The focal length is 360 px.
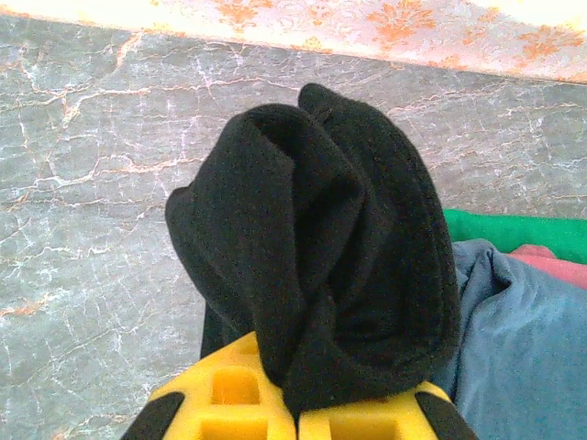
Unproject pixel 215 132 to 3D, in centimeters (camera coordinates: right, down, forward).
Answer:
(-7.2, -7.4, 31.4)

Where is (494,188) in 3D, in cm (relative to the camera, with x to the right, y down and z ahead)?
(18.4, -2.7, 33.2)

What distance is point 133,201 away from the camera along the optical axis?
29.6 cm

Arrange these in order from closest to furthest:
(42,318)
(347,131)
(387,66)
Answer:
(347,131) < (42,318) < (387,66)

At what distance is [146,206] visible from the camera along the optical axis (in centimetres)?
29.7

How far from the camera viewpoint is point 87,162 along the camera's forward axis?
0.977 feet

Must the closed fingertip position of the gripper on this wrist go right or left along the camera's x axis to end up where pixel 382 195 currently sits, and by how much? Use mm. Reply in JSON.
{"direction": "right", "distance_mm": 18}

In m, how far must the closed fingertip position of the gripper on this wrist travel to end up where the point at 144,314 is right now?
0.228

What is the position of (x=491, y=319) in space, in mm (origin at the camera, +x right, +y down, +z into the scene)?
(122, 64, 224)

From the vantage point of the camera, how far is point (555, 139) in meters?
0.349

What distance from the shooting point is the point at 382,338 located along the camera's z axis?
71 millimetres

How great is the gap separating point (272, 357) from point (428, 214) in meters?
0.041

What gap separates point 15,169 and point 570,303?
0.429 meters

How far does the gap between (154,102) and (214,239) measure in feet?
0.918

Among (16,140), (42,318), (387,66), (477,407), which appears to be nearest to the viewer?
(477,407)

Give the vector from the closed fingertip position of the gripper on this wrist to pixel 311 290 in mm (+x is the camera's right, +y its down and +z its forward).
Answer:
(2, -22, -27)

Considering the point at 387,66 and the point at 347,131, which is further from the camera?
the point at 387,66

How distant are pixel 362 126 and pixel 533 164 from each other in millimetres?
339

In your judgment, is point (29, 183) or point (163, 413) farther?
point (29, 183)

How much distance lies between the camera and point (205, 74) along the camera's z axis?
322 mm

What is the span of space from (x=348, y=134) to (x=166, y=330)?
10.08 inches

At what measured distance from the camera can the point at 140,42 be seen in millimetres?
321

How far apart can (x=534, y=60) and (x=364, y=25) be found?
0.175 metres

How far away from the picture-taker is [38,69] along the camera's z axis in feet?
1.008

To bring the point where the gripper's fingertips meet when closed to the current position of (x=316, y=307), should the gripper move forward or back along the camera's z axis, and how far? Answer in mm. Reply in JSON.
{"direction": "back", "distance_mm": 28}

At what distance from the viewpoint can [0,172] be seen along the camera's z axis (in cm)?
28.9

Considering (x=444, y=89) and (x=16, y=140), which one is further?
(x=444, y=89)
